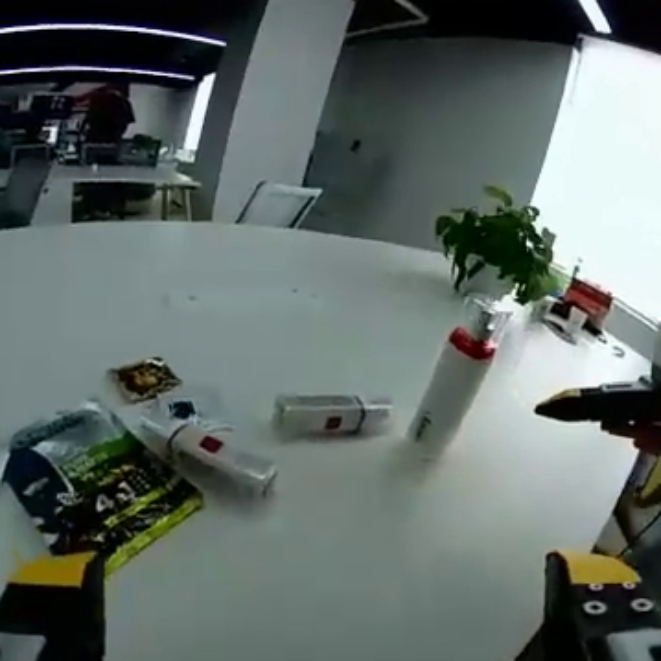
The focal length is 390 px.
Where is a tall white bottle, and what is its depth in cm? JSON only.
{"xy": [468, 352], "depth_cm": 32.1}
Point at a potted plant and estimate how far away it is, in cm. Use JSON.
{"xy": [496, 251], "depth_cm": 93.0}
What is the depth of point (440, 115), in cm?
244.5
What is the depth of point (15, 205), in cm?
133.1
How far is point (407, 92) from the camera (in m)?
2.607
